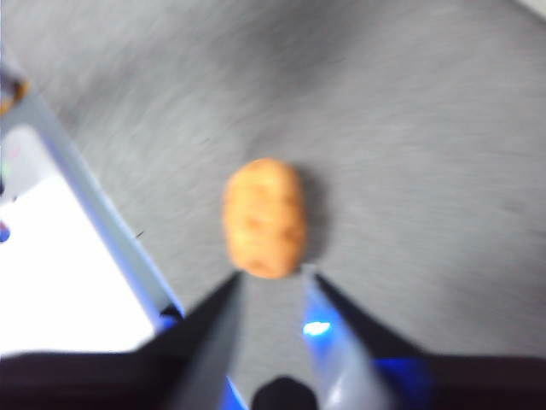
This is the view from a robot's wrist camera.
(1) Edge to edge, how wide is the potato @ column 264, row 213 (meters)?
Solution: roughly 0.063 m
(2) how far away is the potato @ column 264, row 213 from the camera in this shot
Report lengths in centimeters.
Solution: roughly 28.5 cm
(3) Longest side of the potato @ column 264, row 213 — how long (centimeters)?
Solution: roughly 9.3 cm
